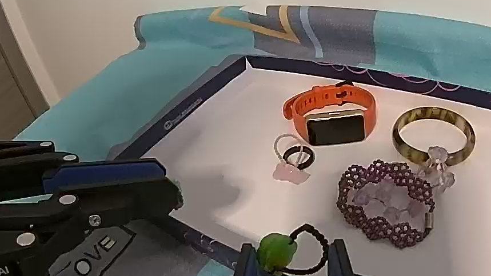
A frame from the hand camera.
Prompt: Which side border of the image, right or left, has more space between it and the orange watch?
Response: Left.

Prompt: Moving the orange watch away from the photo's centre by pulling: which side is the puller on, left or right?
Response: Right.

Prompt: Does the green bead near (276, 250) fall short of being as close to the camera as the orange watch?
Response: No.

